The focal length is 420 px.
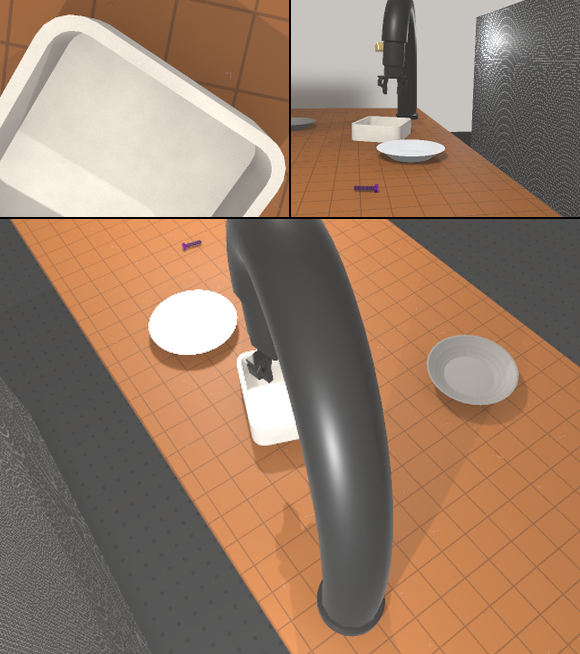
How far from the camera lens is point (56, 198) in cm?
26.9

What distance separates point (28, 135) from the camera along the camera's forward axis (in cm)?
26.3

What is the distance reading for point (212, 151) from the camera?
25.8 cm

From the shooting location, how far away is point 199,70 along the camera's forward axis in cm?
25.4

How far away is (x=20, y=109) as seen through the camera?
237 mm

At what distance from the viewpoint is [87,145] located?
0.860ft

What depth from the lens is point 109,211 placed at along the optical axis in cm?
26.9
